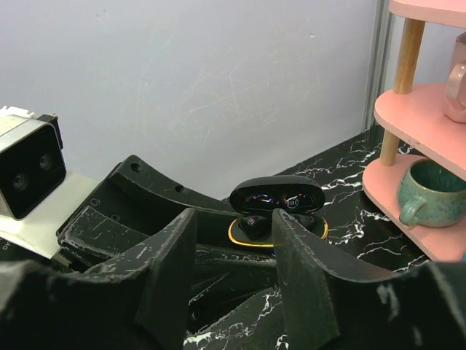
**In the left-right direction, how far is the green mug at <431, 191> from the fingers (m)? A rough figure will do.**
0.30 meters to the right

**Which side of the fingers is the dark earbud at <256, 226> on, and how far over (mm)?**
13 millimeters to the right

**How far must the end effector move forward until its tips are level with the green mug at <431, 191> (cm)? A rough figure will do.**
approximately 18 centimeters

